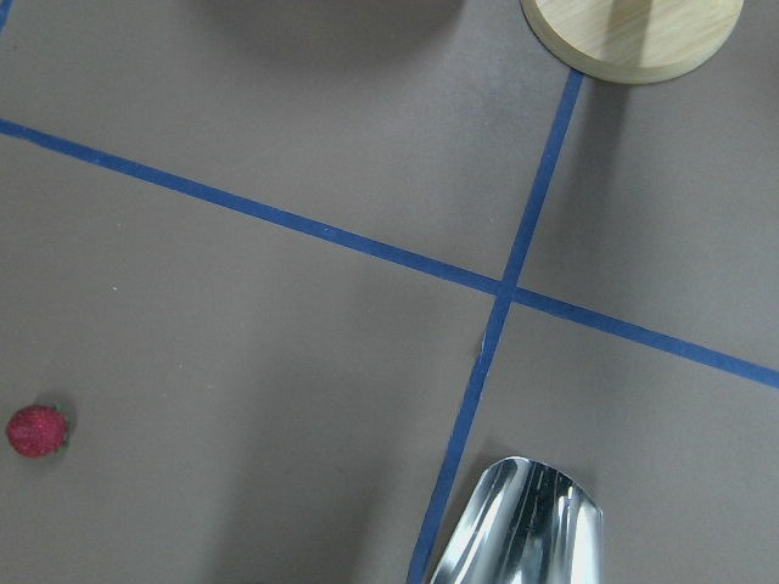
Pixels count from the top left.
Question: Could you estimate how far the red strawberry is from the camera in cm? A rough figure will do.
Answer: 33 cm

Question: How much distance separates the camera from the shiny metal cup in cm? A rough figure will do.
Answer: 32 cm

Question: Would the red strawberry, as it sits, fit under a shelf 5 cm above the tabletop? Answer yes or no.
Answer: yes

